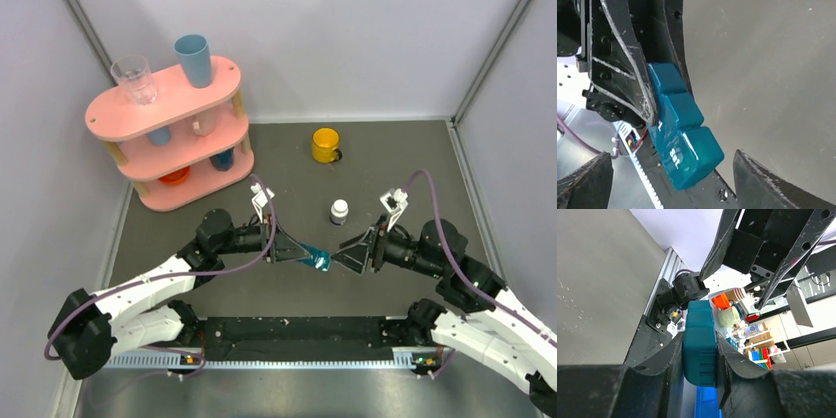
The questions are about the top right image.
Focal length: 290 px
Operator: How much distance separates the camera from the pill box at pixel [683, 132]? Answer in a sentence.
Robot: The distance from the camera to the pill box at pixel [683, 132] is 17.5 cm.
Operator: Checking: how far is the surface at [610, 130] from my camera right now? Answer in a sentence.
Robot: The image puts the surface at [610, 130] at a depth of 68.0 cm.
Operator: camera to the surface at [602, 134] distance pls
Answer in a sentence.
Robot: In camera coordinates, the surface at [602, 134] has a depth of 69.3 cm.
Operator: What's the depth to the surface at [756, 118]? Answer in a sentence.
Robot: The range from the camera to the surface at [756, 118] is 44.8 cm.
Operator: Depth to the surface at [812, 93], please. Answer in a sentence.
Robot: The surface at [812, 93] lies at roughly 40.8 cm from the camera.
Operator: Which has more distance from the camera: the surface at [822, 34] or the surface at [664, 80]? Answer in a sentence.
Robot: Between the surface at [664, 80] and the surface at [822, 34], the one lying at greater depth is the surface at [822, 34].
